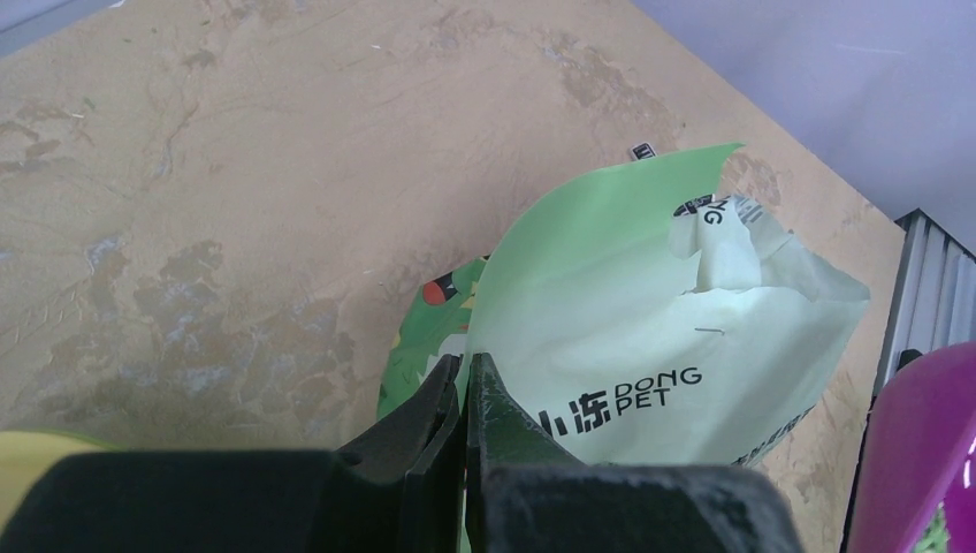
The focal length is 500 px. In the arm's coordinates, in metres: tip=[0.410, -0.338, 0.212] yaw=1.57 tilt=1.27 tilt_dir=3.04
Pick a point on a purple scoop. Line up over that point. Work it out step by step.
Purple scoop: pixel (933, 423)
Going straight down, the gripper lands at: (390, 439)
Offset right in the image ≈ 0.098 m
Offset up in the image ≈ -0.021 m (measured in the arm's xy plane; from this camera angle, the point appears above the landing spot)
Image right, in the arm's axes = (cos(yaw), sin(yaw)) = (cos(1.57), sin(1.57)) = (0.001, 1.000)
Image up, in the arm's axes = (-sin(yaw), cos(yaw)) = (-1.000, 0.001)
Move = offset right × image right + offset up × image up = 0.098 × (0.001, 1.000) + (-0.021) × (-1.000, 0.001) = (0.021, 0.098) m
Goal = tip + move = (0.410, -0.338) + (0.021, 0.098) = (0.431, -0.240) m
Distance to move = √(0.021² + 0.098²) = 0.100 m
Lined up before the move (within 0.02 m)? 0.100 ≥ 0.02, so no
